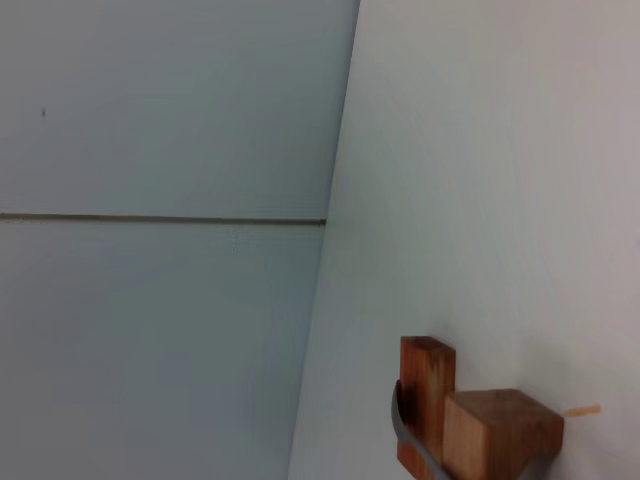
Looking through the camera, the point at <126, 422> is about 0.543 m away.
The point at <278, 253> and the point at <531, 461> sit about 0.328 m from each other.
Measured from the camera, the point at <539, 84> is 0.229 m away.
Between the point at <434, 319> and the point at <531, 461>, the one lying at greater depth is the point at <434, 319>.
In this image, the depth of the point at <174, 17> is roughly 0.431 m.
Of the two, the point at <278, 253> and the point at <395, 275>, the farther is the point at <278, 253>.
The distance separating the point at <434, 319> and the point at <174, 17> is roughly 0.284 m.
